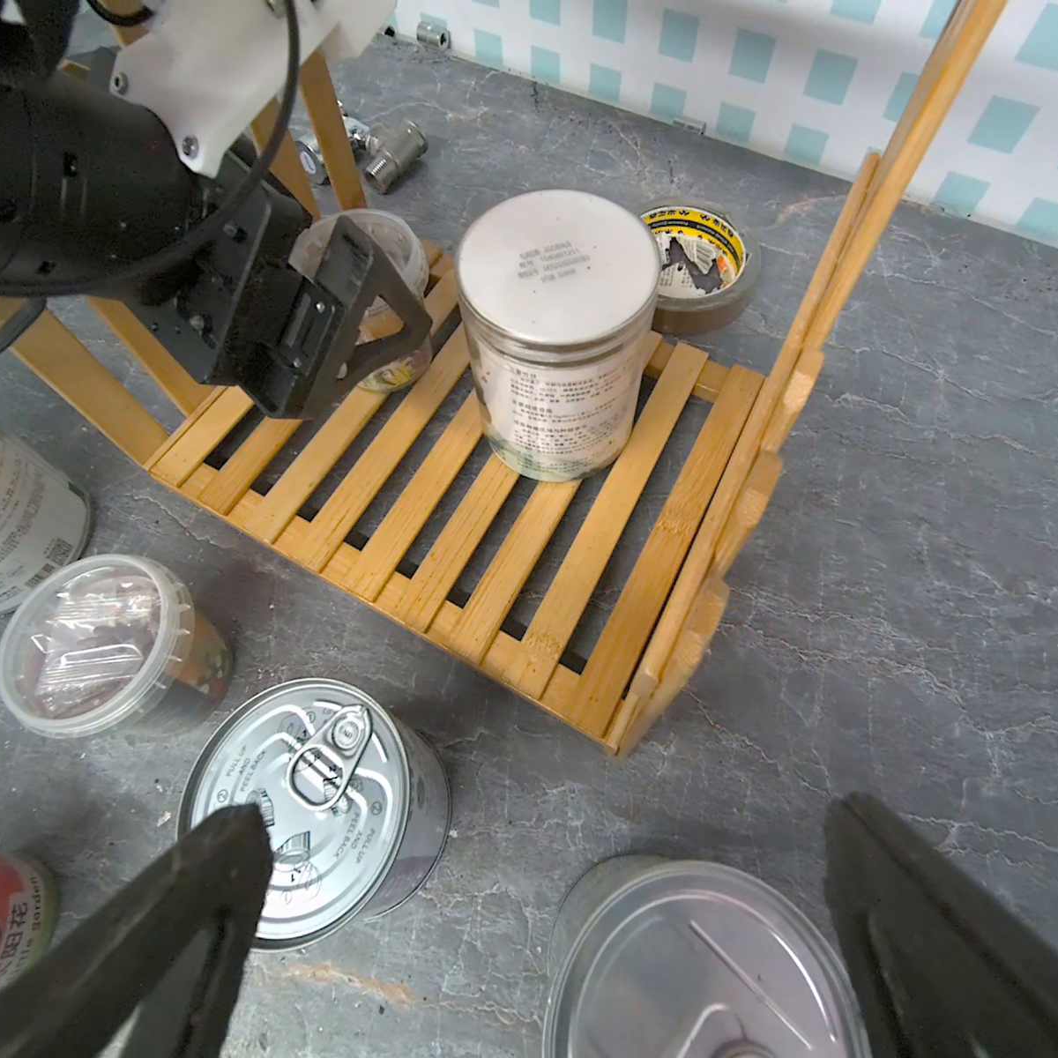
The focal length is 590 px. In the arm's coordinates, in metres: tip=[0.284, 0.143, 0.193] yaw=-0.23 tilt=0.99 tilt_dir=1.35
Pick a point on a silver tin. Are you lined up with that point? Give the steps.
Silver tin: at (698, 961)
Spot straight below the gripper: (550, 869)
Gap right in the picture ≈ 0.036 m
Gap up in the picture ≈ -0.019 m
Picture right, in the arm's axes = (cos(yaw), sin(yaw)) = (cos(-0.23), sin(-0.23)) = (0.974, -0.228)
Picture up, in the arm's axes = (-sin(yaw), cos(yaw)) = (0.228, 0.974)
Move = gap right × picture right + gap up × picture up = 0.036 × (0.974, -0.228) + (-0.019) × (0.228, 0.974) = (0.031, -0.027) m
New position = tip + move = (0.284, 0.143) + (0.031, -0.027) = (0.315, 0.116) m
Distance to move = √(0.031² + (-0.027)²) = 0.041 m
Lined up (within 0.02 m)? 0.041 ≥ 0.02, so no
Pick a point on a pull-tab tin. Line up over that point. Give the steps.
Pull-tab tin: at (333, 780)
Spot straight below the gripper: (550, 869)
Gap right in the picture ≈ -0.072 m
Gap up in the picture ≈ 0.022 m
Picture right, in the arm's axes = (cos(yaw), sin(yaw)) = (cos(-0.23), sin(-0.23)) = (0.974, -0.228)
Picture up, in the arm's axes = (-sin(yaw), cos(yaw)) = (0.228, 0.974)
Move = gap right × picture right + gap up × picture up = -0.072 × (0.974, -0.228) + 0.022 × (0.228, 0.974) = (-0.065, 0.038) m
New position = tip + move = (0.284, 0.143) + (-0.065, 0.038) = (0.219, 0.181) m
Distance to move = √((-0.065)² + 0.038²) = 0.075 m
Lined up to begin with (within 0.02 m)? 0.075 ≥ 0.02, so no
